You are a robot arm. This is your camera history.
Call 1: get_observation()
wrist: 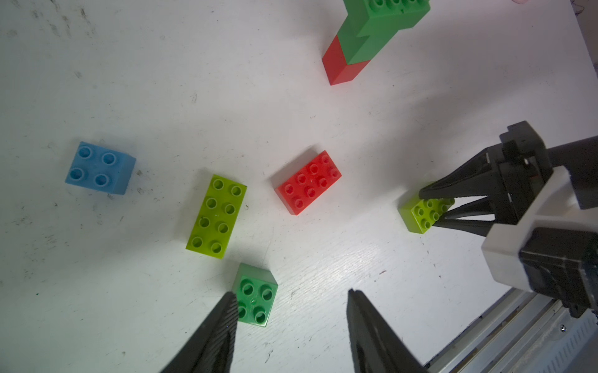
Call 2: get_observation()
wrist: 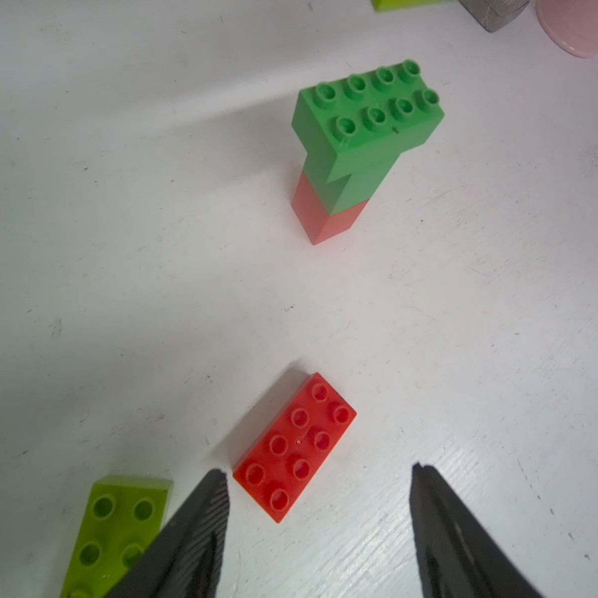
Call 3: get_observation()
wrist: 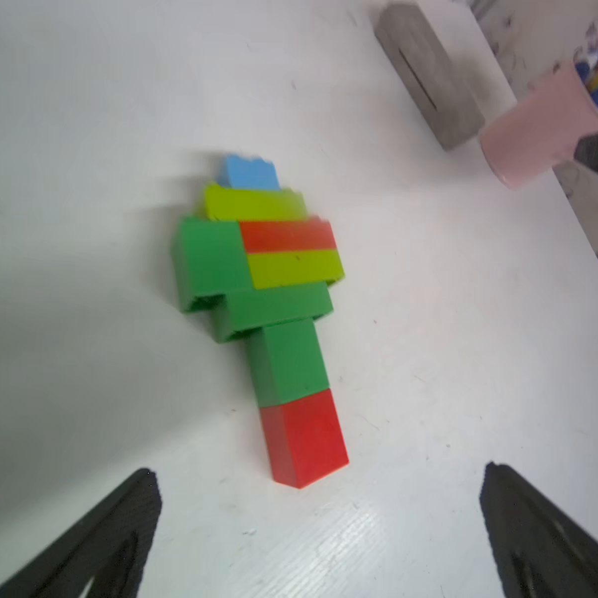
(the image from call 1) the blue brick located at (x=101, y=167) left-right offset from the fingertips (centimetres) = 15.0 left
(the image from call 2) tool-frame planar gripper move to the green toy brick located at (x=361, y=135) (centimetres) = 1.5 right, then 8.0 up
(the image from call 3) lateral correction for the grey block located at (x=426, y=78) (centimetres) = 11.4 right
